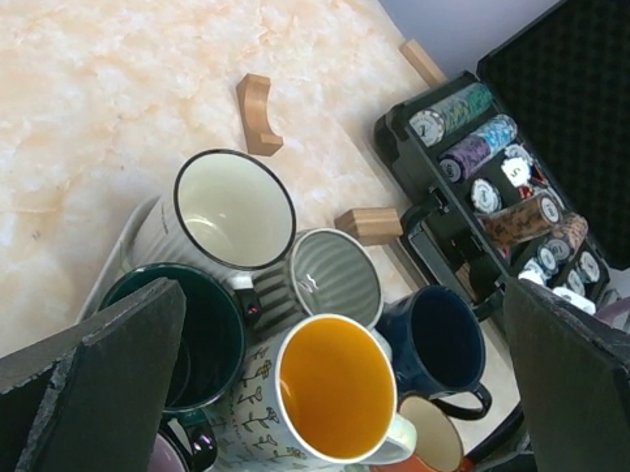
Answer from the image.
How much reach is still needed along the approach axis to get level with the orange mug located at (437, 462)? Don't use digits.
fifty-two millimetres
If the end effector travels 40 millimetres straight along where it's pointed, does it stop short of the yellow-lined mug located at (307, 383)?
yes
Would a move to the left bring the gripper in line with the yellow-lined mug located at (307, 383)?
yes
